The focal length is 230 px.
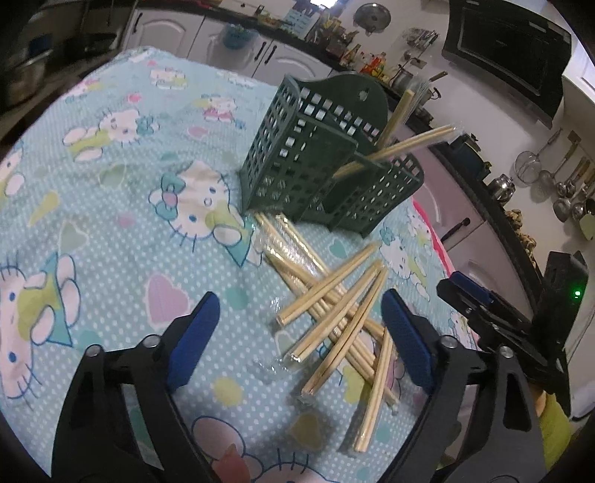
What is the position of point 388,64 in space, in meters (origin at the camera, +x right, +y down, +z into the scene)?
(0.745, -1.409, 1.365)

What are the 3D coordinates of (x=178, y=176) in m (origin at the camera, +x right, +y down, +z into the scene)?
(-0.111, -0.056, 0.188)

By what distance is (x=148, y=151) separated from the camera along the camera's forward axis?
18.7 centimetres

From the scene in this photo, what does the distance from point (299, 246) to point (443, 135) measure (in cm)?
17.6

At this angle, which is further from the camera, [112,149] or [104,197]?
[112,149]

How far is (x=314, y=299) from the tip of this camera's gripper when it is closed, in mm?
43

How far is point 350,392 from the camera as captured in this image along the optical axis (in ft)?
0.490

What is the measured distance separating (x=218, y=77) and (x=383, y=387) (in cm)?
60.9

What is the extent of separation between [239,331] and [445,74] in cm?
123.2

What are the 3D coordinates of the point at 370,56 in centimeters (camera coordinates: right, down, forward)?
(53.6, -131.4, 122.4)

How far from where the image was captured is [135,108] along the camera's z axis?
0.215 metres

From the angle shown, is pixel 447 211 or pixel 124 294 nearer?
pixel 124 294

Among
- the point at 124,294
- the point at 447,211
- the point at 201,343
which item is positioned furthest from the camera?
the point at 447,211

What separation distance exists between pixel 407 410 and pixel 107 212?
320 mm

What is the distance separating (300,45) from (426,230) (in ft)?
3.947

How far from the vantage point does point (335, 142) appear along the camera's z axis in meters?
0.171

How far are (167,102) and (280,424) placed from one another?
39.4cm

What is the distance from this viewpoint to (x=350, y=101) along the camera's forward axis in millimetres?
210

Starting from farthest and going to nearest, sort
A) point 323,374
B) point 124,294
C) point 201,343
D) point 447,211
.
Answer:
point 447,211 → point 323,374 → point 124,294 → point 201,343

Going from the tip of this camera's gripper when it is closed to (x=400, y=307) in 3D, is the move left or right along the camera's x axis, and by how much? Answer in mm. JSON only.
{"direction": "right", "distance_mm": 47}

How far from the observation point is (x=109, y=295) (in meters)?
0.105

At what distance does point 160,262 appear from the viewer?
0.455 feet

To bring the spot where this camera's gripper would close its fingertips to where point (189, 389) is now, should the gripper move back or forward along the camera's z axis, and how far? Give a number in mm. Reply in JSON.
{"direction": "back", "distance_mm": 30}

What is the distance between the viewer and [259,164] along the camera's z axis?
0.626 feet

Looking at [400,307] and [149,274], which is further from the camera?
[149,274]

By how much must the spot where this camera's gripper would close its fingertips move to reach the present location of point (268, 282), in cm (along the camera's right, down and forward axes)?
(-2.2, 0.1, 4.8)

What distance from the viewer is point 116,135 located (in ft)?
0.572
